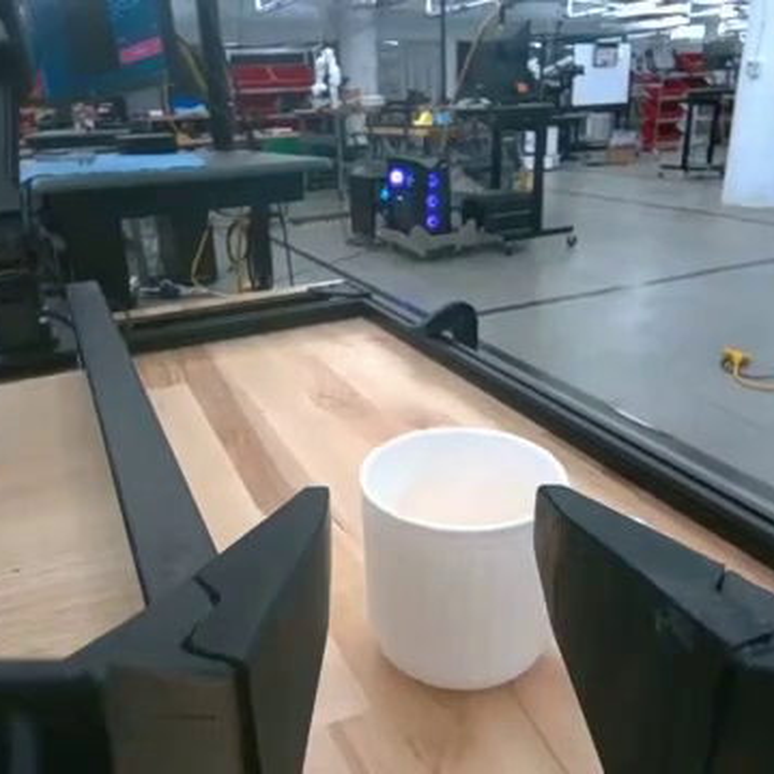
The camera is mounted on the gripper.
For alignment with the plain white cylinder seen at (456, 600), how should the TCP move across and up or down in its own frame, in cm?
right by 2.5cm and down by 12.2cm
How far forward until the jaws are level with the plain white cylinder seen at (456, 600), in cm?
roughly 13.7cm
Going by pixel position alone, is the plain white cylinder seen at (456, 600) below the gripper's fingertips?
yes
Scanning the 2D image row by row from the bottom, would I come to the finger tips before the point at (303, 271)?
yes
